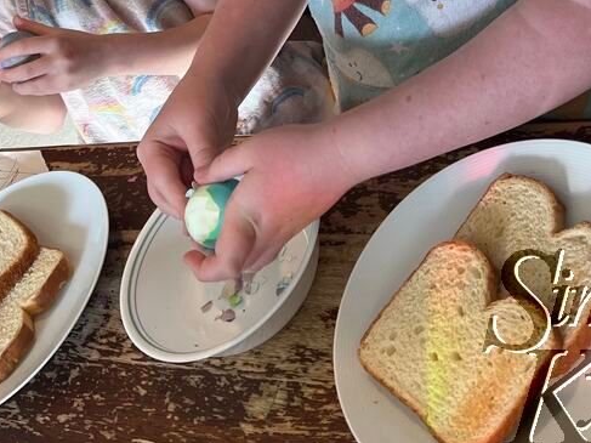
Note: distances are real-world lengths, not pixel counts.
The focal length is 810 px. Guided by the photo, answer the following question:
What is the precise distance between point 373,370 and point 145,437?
191mm

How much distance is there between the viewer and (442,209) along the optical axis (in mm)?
623

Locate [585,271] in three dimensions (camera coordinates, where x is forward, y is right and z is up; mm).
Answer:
(519, 186, -32)

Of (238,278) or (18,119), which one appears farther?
(18,119)

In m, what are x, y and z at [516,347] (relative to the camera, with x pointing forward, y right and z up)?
(0.52, 0.14, -0.08)

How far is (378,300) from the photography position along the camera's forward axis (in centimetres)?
61

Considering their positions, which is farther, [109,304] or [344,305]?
[109,304]

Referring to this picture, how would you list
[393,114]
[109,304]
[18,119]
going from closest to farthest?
[393,114]
[109,304]
[18,119]

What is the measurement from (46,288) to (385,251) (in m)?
0.34

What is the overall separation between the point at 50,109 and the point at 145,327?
0.62 meters

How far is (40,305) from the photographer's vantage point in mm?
765

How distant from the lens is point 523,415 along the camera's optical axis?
0.50 metres

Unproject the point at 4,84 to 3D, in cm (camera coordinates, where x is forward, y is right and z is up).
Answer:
(109, -39, 19)

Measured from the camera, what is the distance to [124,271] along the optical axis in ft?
2.36

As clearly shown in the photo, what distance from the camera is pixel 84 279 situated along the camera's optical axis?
760 mm

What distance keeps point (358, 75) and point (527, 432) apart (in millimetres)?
374

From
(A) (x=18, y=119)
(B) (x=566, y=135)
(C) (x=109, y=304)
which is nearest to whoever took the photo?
(B) (x=566, y=135)

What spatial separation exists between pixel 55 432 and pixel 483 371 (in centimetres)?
35

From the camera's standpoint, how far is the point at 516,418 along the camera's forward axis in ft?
1.64

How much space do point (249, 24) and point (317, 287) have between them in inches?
9.4

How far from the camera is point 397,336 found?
57 centimetres

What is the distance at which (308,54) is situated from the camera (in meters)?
1.02

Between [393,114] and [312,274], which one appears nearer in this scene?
[393,114]
